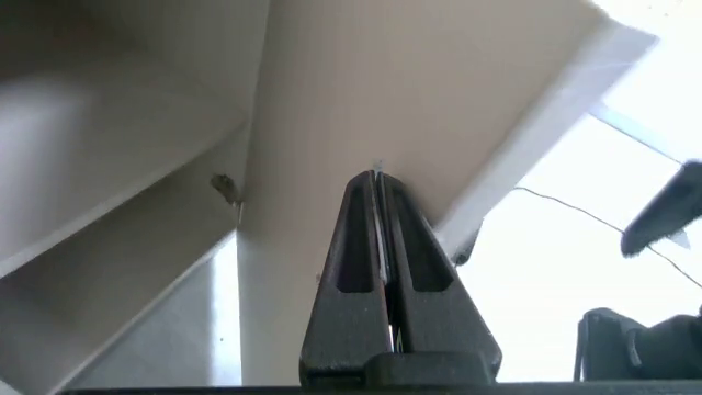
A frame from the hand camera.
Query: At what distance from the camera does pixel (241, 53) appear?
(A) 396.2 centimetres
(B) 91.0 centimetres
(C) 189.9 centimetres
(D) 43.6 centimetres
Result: D
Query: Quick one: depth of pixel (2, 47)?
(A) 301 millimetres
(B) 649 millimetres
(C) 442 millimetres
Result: C
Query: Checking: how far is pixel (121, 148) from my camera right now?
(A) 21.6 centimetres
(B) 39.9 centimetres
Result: B
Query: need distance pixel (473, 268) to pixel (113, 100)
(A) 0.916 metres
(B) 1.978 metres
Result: A
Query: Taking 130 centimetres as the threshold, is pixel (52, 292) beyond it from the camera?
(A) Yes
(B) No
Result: B
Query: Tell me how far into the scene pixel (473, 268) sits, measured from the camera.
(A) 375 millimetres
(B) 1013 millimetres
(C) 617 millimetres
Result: B
